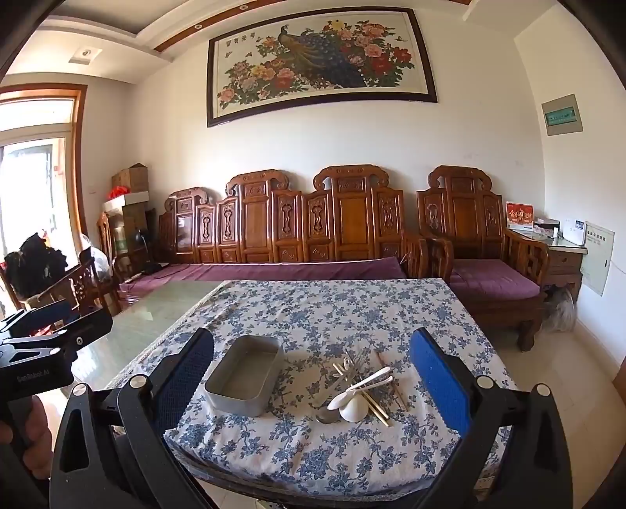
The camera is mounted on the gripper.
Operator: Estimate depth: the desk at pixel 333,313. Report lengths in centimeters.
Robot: 76.2 centimeters
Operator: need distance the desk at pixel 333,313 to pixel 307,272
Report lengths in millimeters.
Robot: 721 millimeters
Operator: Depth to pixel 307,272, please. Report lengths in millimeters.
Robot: 1469 millimeters
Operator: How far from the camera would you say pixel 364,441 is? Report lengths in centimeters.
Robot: 32.1 centimeters
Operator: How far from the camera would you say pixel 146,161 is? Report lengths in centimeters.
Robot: 186.8 centimeters
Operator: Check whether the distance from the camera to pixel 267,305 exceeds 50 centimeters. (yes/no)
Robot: yes
